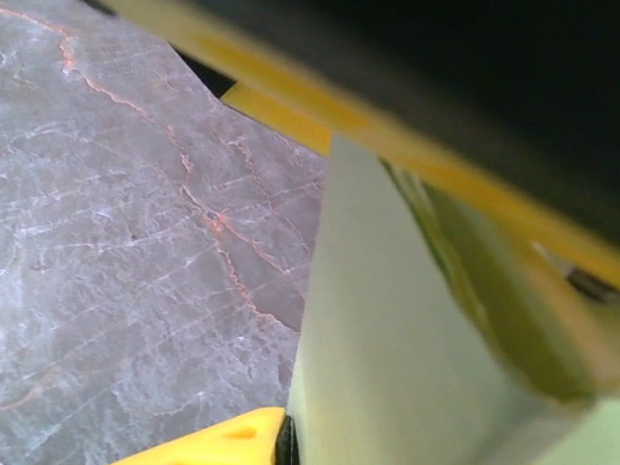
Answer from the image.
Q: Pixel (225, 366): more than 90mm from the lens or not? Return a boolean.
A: True
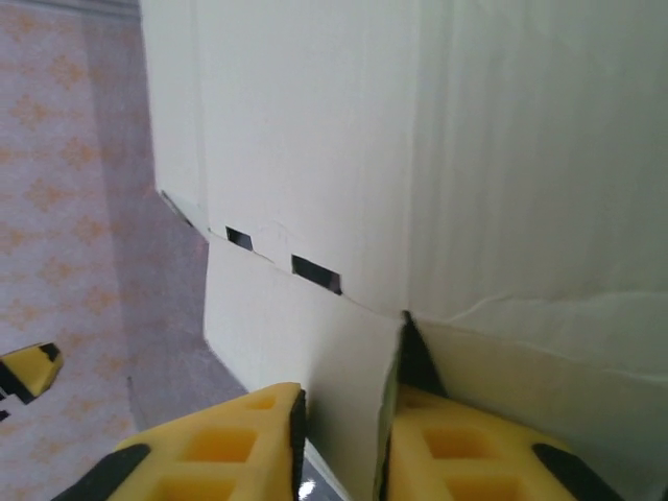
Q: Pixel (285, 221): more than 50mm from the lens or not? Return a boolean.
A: True
